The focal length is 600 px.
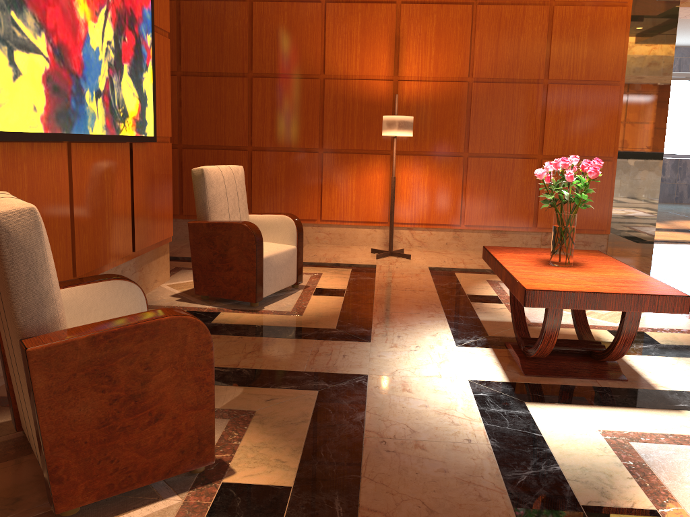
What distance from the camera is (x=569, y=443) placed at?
238 cm

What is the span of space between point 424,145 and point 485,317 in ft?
9.52

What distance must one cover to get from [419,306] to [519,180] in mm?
2839

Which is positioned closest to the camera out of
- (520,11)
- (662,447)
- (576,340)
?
(662,447)

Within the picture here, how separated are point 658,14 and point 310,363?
18.1 ft

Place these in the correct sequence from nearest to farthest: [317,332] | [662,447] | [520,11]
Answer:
[662,447], [317,332], [520,11]

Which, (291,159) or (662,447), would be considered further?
(291,159)

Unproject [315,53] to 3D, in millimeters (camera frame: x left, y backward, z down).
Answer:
(319, -6493, -1971)

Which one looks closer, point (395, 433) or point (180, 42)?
point (395, 433)

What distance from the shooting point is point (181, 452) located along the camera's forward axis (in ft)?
6.54

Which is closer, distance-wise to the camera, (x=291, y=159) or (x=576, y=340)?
(x=576, y=340)

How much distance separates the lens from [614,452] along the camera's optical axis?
2322 millimetres

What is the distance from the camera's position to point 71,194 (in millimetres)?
3286

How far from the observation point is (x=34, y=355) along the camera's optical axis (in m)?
1.67

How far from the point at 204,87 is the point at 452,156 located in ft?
9.35

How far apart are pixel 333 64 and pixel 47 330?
17.2ft

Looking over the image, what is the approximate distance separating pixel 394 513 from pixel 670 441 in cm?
127

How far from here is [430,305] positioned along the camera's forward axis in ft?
14.3

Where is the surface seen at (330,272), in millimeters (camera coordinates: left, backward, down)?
(130, -5374, 345)

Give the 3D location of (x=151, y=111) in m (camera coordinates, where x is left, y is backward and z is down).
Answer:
(1.35, -4.17, -0.86)

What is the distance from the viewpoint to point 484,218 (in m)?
6.64

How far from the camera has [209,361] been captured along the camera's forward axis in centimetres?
201

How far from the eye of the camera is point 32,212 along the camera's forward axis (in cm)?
172
